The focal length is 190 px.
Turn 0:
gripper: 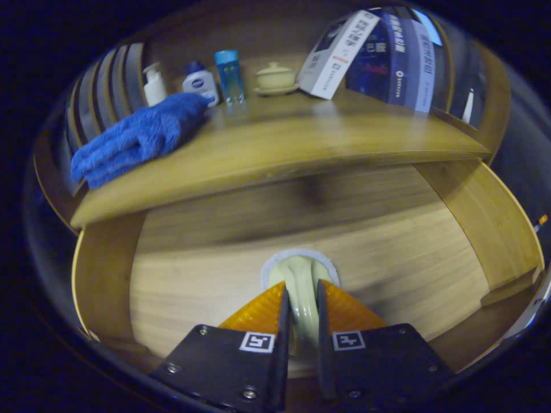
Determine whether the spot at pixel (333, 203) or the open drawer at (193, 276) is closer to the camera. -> The open drawer at (193, 276).
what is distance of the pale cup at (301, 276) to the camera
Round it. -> Roughly 0.13m.
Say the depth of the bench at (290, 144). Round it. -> Roughly 0.13m.
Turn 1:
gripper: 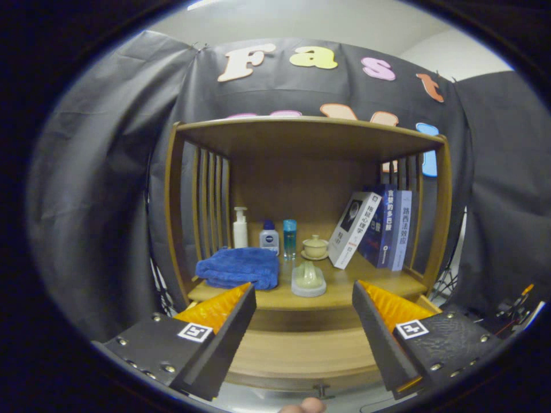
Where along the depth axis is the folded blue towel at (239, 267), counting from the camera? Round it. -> Roughly 0.37m.
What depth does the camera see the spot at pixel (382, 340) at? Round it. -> Roughly 0.06m.
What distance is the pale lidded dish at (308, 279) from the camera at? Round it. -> Roughly 0.35m.
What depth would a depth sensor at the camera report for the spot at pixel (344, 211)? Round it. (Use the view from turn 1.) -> Roughly 0.62m.
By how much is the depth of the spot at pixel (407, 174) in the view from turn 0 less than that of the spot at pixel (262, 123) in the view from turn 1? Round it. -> 0.05m.
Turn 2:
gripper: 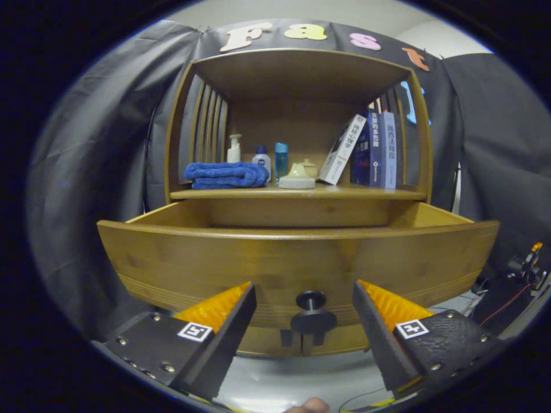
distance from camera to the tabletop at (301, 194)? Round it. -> Roughly 0.32m.
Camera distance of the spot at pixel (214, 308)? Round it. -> Roughly 0.10m.
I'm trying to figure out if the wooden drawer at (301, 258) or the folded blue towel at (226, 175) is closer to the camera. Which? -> The wooden drawer.
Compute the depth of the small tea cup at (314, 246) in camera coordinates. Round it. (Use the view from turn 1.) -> Roughly 0.52m.
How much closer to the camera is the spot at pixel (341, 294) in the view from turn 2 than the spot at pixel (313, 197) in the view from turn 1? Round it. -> 0.48m.
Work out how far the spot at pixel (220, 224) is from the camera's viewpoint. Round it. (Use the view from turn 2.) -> Roughly 0.46m.
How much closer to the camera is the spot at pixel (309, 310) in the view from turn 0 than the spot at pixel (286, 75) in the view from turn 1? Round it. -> 0.55m.
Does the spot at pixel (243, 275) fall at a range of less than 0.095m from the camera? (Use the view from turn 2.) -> Nope.
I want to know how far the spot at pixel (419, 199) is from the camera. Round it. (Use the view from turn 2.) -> Roughly 0.31m.
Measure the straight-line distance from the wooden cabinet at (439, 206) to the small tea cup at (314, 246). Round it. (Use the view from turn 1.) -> Roughly 0.36m.
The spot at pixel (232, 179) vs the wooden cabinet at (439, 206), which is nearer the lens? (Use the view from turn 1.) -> The wooden cabinet at (439, 206).
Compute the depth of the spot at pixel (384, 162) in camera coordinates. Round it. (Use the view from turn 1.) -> Roughly 0.56m.
